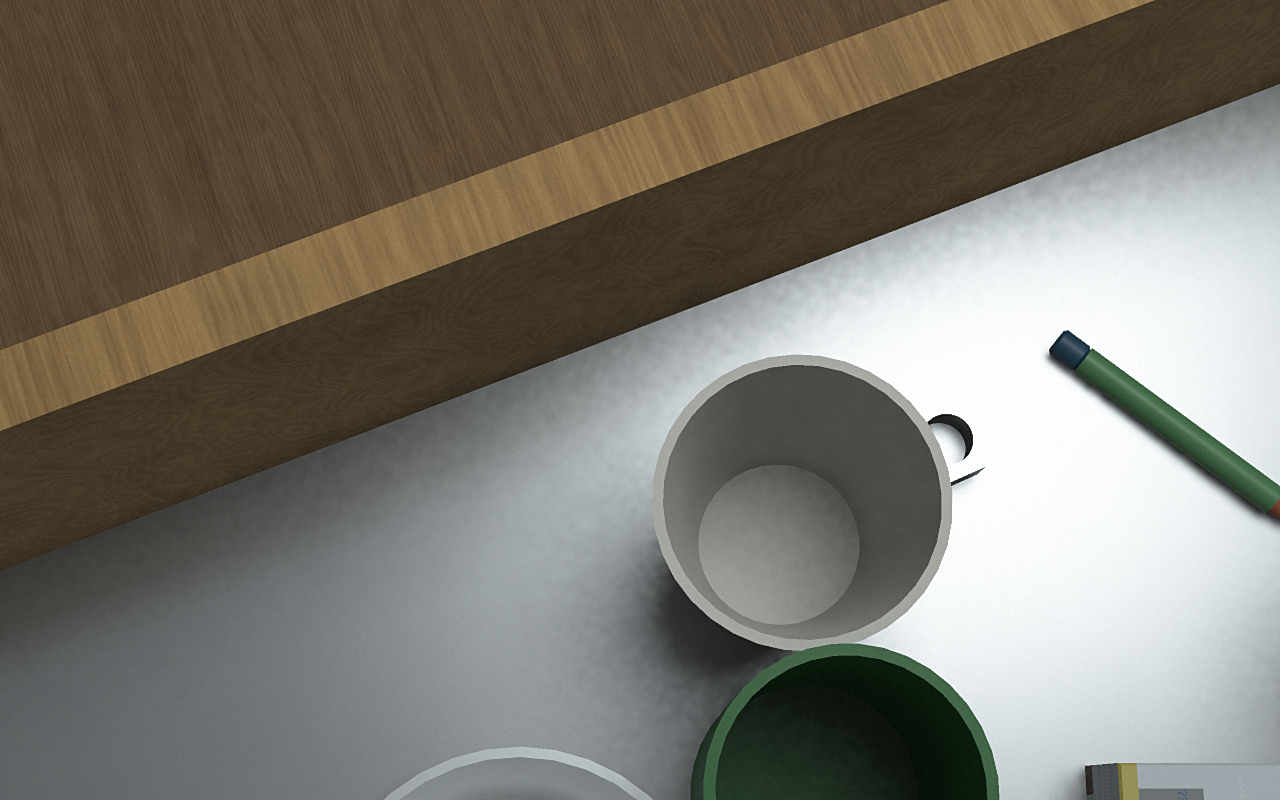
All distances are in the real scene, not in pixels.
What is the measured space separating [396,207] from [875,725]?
221mm

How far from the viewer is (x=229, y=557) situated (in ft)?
1.756

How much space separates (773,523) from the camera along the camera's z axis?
0.534 m

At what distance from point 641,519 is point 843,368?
10.4 cm

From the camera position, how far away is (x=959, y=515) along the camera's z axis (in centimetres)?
53.8

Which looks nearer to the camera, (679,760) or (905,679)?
(905,679)

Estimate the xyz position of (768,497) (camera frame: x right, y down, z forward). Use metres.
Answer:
(0.041, 0.031, 0.536)

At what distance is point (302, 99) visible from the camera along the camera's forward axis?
151.0 cm

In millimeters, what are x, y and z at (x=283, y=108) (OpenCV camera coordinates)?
(-321, -263, 1508)

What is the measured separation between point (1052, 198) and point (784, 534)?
14.8cm

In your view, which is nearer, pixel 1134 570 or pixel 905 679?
pixel 905 679

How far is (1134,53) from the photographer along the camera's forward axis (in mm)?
480

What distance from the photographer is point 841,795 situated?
0.514 meters

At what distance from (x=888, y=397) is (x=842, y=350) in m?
0.090

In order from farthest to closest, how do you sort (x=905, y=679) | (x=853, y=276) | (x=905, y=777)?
(x=853, y=276) → (x=905, y=777) → (x=905, y=679)

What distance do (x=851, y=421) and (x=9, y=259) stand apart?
117.0 cm

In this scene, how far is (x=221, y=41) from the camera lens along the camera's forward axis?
1.524m

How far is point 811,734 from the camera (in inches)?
20.40

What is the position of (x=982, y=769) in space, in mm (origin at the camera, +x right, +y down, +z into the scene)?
(85, 92, 415)

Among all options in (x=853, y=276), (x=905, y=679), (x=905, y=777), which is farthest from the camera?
(x=853, y=276)

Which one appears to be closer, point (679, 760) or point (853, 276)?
point (679, 760)

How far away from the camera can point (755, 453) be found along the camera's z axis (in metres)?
0.525

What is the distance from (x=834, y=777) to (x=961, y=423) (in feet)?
0.390
